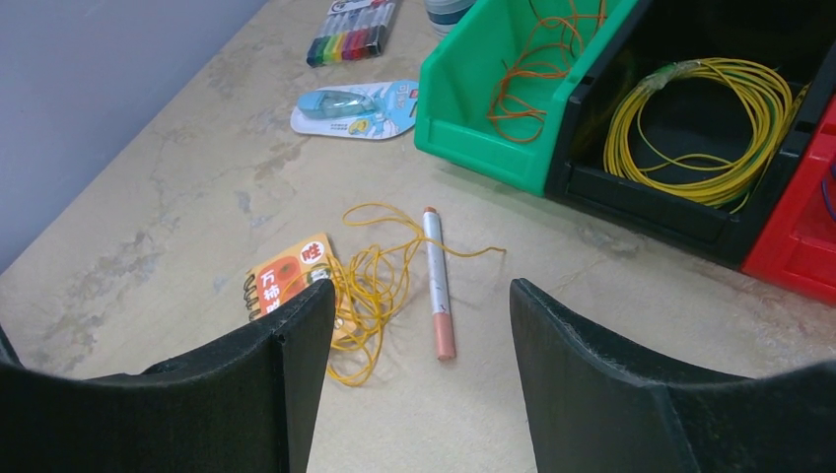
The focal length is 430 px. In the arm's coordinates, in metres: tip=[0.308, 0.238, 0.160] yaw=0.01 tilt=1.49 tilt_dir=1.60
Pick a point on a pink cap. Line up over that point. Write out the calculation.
Pink cap: at (444, 337)
Where the gripper would land: (505, 393)
Gap right in the image ≈ -0.036 m
Gap up in the image ≈ 0.037 m
Image right, in the arm's axes = (cos(yaw), sin(yaw)) = (cos(0.01), sin(0.01)) = (1.000, 0.010)
Image up, in the arm's axes = (-sin(yaw), cos(yaw)) = (-0.010, 1.000)
Move = gap right × image right + gap up × image up = -0.036 × (1.000, 0.010) + 0.037 × (-0.010, 1.000) = (-0.036, 0.037) m
Goal = tip + move = (0.308, 0.238) + (-0.036, 0.037) = (0.272, 0.275) m
Distance to move = √((-0.036)² + 0.037²) = 0.052 m
Lined up before the move (within 0.02 m)? 0.052 ≥ 0.02, so no
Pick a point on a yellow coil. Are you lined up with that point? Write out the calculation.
Yellow coil: at (701, 129)
Where the gripper would land: (505, 393)
Gap right in the image ≈ 0.163 m
Gap up in the image ≈ 0.166 m
Image right, in the arm's axes = (cos(yaw), sin(yaw)) = (cos(0.01), sin(0.01)) = (1.000, 0.010)
Image up, in the arm's axes = (-sin(yaw), cos(yaw)) = (-0.010, 1.000)
Move = gap right × image right + gap up × image up = 0.163 × (1.000, 0.010) + 0.166 × (-0.010, 1.000) = (0.161, 0.168) m
Goal = tip + move = (0.308, 0.238) + (0.161, 0.168) = (0.469, 0.406) m
Distance to move = √(0.161² + 0.168²) = 0.233 m
Lined up (within 0.02 m)? 0.233 ≥ 0.02, so no
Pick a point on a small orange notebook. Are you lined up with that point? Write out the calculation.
Small orange notebook: at (285, 279)
Where the gripper would land: (505, 393)
Gap right in the image ≈ -0.170 m
Gap up in the image ≈ 0.104 m
Image right, in the arm's axes = (cos(yaw), sin(yaw)) = (cos(0.01), sin(0.01)) = (1.000, 0.010)
Image up, in the arm's axes = (-sin(yaw), cos(yaw)) = (-0.010, 1.000)
Move = gap right × image right + gap up × image up = -0.170 × (1.000, 0.010) + 0.104 × (-0.010, 1.000) = (-0.171, 0.102) m
Goal = tip + move = (0.308, 0.238) + (-0.171, 0.102) = (0.137, 0.340) m
Distance to move = √((-0.171)² + 0.102²) = 0.199 m
Lined up (within 0.02 m)? 0.199 ≥ 0.02, so no
